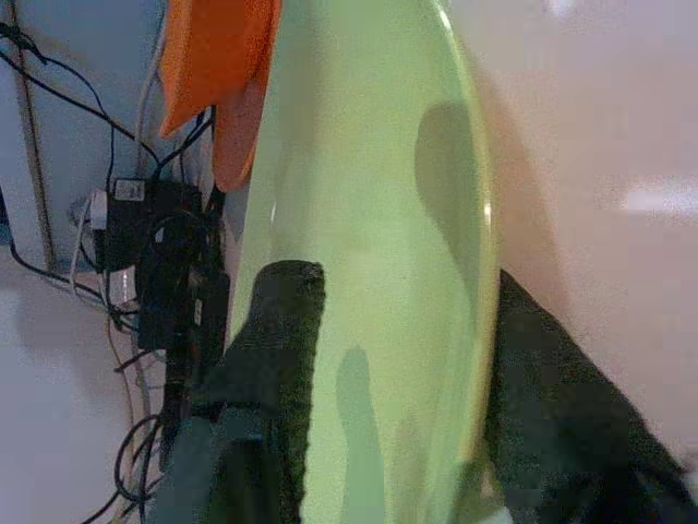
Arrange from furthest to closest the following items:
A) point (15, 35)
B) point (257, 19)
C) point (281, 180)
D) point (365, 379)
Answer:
point (15, 35) → point (257, 19) → point (281, 180) → point (365, 379)

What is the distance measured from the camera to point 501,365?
71mm

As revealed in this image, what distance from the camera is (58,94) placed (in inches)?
18.74

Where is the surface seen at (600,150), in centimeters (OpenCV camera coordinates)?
(4.8, -2.2, 8.5)

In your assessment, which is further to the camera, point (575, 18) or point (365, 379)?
point (365, 379)

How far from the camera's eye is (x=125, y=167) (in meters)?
0.562

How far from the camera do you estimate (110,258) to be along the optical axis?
0.532 m

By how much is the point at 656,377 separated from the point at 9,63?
58.4 cm

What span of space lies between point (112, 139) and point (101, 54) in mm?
104

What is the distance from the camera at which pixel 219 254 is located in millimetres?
440

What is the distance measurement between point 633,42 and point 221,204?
15.81 inches

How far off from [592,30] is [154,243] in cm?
53.7

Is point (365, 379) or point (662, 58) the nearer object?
point (662, 58)

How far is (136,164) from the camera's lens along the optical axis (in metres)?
0.560

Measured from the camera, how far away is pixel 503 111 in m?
0.105

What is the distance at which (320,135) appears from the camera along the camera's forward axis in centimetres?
18.5

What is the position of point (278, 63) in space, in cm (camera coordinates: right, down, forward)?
(-3.5, -9.4, 20.7)

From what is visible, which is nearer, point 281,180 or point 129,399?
point 281,180

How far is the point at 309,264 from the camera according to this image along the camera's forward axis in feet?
0.314

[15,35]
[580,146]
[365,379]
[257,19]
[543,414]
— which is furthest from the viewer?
[15,35]

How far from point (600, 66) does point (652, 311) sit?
48 millimetres

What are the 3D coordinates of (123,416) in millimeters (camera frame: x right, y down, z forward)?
(-310, 209, 587)

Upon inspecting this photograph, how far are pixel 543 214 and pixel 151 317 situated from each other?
1.246 ft
